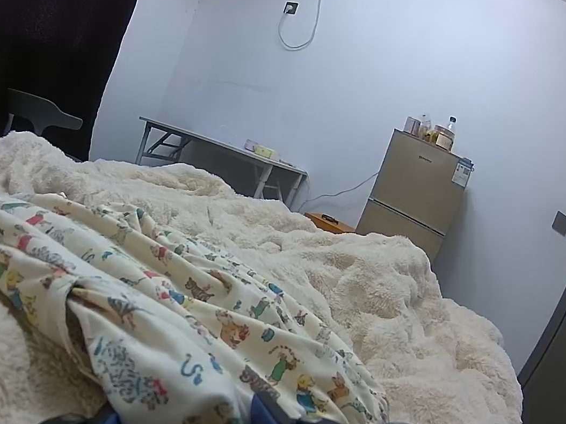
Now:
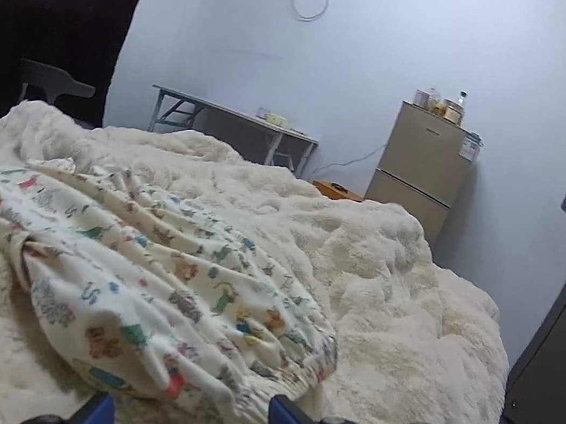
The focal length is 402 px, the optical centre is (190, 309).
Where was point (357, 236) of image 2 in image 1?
[373, 274]
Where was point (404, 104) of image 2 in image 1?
[395, 132]
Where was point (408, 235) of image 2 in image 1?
[419, 269]
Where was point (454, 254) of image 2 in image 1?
[448, 282]
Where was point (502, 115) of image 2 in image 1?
[492, 138]
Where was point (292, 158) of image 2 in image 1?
[281, 189]
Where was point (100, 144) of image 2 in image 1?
[93, 178]
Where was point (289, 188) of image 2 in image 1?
[285, 222]
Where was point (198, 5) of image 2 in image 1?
[184, 36]
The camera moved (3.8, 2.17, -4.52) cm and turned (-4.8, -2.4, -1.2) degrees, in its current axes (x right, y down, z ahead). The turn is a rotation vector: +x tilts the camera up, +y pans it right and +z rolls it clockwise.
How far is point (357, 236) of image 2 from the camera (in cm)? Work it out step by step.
Same point in image 1: (373, 274)
Lens distortion: too large to triangulate
Estimated depth ≈ 60.6 cm
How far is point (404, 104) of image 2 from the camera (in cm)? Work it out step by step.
Same point in image 1: (395, 132)
Lens distortion: too large to triangulate
Estimated depth ≈ 137.3 cm
